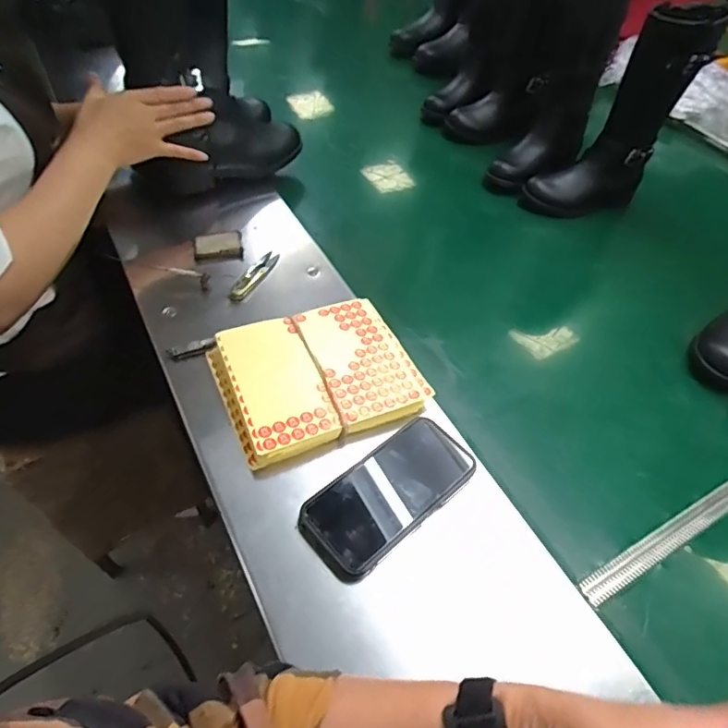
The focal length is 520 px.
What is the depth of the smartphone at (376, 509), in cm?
47.2
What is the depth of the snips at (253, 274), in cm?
65.5
